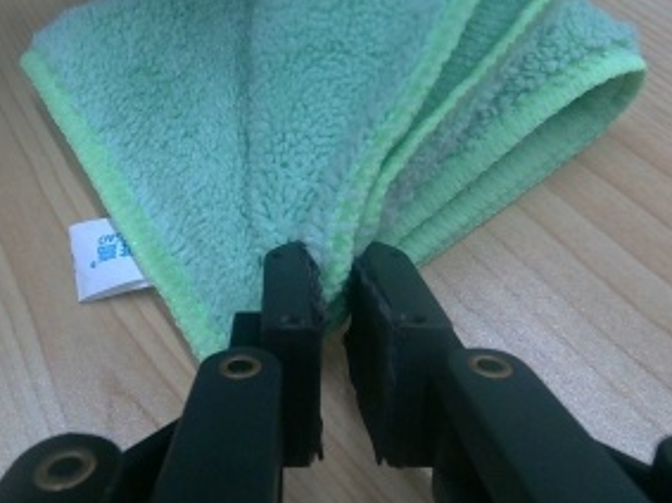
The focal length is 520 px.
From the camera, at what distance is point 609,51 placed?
9.6 cm

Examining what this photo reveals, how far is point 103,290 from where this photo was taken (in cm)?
12.5

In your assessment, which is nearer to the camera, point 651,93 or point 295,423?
point 295,423

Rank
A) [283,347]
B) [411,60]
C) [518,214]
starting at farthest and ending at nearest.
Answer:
[518,214], [411,60], [283,347]

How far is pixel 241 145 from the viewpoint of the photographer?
120 millimetres

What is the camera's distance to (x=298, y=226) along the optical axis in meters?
0.10

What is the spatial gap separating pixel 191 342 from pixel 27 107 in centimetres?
11.6

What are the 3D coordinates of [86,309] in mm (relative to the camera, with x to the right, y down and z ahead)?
(-64, 15, 126)

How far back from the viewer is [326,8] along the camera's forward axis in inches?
4.66

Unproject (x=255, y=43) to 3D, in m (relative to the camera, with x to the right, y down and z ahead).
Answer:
(-0.021, -0.053, 0.129)

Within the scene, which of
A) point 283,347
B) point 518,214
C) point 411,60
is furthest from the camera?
point 518,214

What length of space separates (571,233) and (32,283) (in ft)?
0.44

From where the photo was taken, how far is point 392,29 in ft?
0.34

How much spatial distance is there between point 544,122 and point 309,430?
0.244 ft

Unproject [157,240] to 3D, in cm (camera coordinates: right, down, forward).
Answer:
(-3.9, -0.2, 10.8)

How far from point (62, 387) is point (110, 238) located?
0.128 feet

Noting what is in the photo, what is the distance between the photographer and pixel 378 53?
0.342 feet

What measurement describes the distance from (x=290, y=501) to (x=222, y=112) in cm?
9.0

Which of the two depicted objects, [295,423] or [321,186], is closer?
[295,423]

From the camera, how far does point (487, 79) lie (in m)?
0.10

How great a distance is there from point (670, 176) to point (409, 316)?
0.09 m

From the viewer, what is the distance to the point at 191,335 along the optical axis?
0.320 feet
